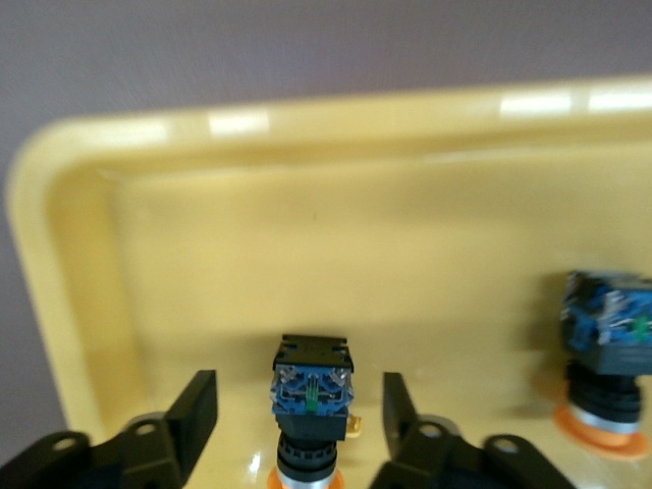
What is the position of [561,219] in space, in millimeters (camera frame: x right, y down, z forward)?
(111, -13, 186)

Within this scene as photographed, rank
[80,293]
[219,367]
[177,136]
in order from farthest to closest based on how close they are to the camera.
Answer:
[219,367] > [80,293] > [177,136]

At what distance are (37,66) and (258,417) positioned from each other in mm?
196

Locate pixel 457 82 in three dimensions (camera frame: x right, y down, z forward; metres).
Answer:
(0.056, -0.071, 0.171)

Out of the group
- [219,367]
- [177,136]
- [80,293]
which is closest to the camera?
[177,136]

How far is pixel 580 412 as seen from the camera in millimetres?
187

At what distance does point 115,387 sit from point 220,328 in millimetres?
58

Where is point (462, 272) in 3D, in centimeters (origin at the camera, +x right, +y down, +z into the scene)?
(6.5, 1.3, 19.2)

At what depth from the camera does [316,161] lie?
178 mm

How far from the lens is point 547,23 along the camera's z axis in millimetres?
165

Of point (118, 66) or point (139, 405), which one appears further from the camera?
point (139, 405)

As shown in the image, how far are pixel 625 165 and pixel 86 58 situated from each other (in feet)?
0.802

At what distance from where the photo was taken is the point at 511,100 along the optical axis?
150 mm

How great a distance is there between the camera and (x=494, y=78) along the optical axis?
170 mm

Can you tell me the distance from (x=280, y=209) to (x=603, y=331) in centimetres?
15.3

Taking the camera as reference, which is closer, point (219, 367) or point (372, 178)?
point (372, 178)

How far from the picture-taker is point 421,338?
201 mm

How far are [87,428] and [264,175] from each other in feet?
0.458

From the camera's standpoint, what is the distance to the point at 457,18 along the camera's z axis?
0.539 ft

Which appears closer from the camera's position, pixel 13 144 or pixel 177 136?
pixel 177 136

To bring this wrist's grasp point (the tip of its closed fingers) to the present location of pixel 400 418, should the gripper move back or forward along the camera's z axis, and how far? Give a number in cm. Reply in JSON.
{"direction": "back", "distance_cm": 4.3}

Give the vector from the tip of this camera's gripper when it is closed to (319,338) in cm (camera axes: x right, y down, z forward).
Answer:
(0.6, -1.4, 3.1)

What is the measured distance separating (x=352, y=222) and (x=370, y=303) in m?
0.042

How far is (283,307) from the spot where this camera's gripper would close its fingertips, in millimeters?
45

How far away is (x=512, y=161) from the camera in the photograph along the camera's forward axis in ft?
0.587

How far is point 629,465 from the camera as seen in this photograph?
22.3cm

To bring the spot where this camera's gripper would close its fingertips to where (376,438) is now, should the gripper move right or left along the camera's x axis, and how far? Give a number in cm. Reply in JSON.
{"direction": "right", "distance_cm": 3.7}
